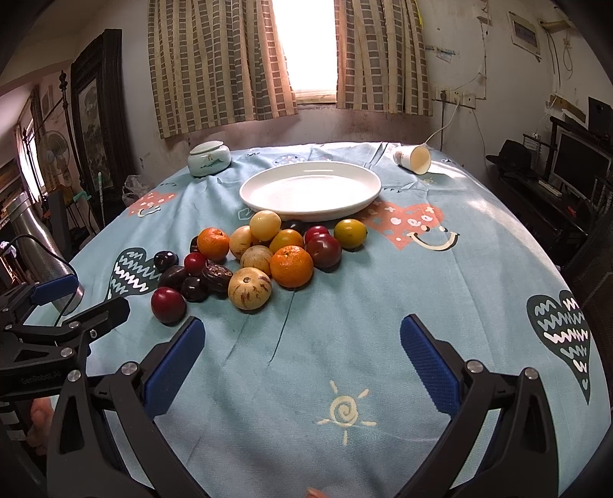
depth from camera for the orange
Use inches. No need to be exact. 10 inches
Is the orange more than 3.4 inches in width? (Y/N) N
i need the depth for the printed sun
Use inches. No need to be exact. 6 inches
